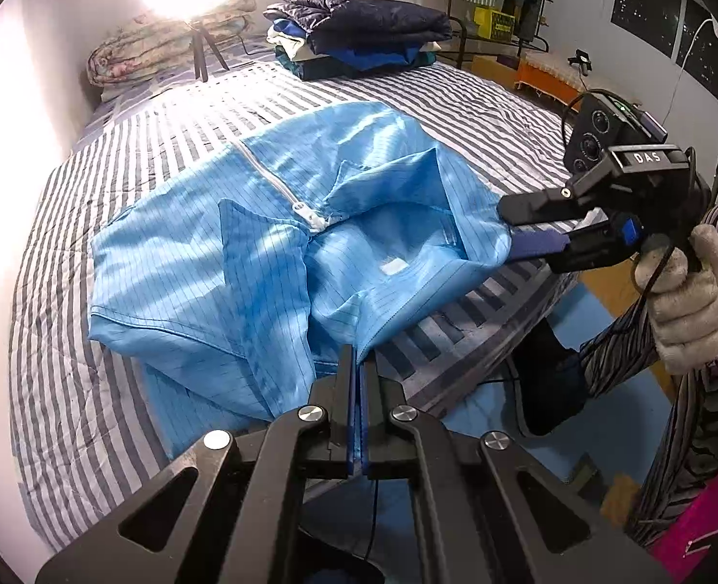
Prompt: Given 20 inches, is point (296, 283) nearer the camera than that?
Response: yes

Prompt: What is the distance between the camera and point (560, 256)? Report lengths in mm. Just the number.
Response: 169

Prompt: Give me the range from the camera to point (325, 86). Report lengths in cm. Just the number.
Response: 45.9

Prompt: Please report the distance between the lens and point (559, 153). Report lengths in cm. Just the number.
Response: 36.4

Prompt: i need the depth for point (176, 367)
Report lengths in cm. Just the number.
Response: 14.8

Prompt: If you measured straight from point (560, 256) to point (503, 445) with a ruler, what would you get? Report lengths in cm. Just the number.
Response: 15.7

